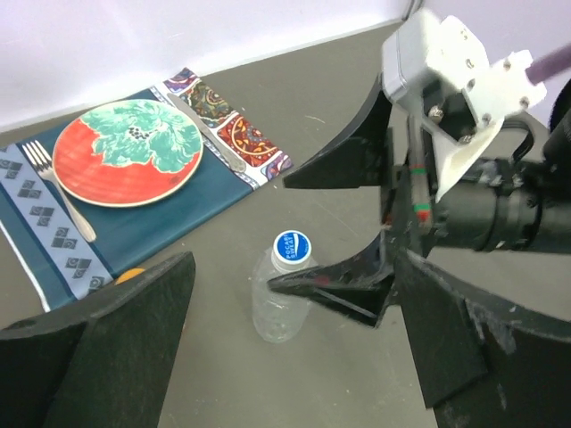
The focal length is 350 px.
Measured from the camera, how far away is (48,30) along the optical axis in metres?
0.520

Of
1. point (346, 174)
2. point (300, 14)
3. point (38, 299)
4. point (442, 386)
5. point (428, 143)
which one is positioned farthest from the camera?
point (300, 14)

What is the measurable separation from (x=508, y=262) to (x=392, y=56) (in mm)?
497

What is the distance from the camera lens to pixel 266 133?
622 mm

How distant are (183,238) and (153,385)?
1.321 feet

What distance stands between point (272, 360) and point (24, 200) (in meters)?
0.418

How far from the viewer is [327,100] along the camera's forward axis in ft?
2.263

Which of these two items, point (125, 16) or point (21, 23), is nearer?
point (21, 23)

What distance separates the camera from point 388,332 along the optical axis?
0.456 meters

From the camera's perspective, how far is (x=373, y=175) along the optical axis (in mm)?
278

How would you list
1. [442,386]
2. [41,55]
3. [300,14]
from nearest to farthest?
[442,386] → [41,55] → [300,14]

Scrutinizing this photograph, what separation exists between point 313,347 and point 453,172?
1.078ft

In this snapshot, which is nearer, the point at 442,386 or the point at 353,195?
the point at 442,386

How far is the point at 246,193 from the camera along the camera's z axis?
0.542 meters

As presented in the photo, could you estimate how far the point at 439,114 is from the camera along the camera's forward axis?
0.456 feet

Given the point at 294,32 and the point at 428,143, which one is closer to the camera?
the point at 428,143

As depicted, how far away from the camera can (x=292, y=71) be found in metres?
0.725

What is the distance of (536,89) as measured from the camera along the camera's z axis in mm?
122

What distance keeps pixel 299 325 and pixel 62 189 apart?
396 mm

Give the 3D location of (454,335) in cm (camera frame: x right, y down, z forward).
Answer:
(4.5, 3.3, 9.4)

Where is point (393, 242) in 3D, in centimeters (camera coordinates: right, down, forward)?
(4.8, 1.3, 16.2)

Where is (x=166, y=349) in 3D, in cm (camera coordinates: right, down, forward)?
(-4.3, 4.7, 12.0)

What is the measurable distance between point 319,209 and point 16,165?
0.469 metres
